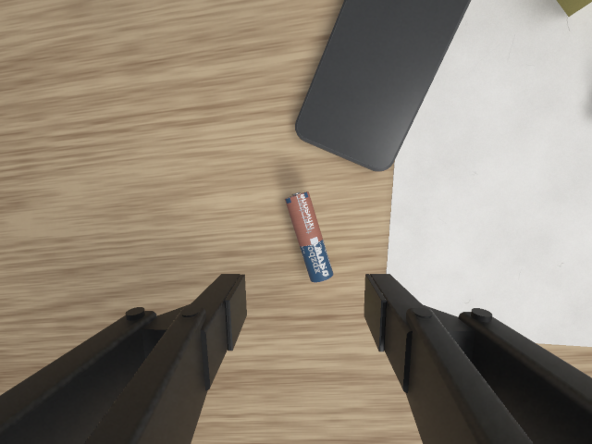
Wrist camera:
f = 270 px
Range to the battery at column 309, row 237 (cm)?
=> Roughly 18.9 cm.
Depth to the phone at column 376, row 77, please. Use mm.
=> Roughly 179 mm.
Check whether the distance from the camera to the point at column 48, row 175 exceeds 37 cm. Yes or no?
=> No.
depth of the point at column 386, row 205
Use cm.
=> Roughly 20.0 cm.
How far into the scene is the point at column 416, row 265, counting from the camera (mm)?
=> Roughly 203 mm.
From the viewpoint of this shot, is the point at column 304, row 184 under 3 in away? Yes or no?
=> No.
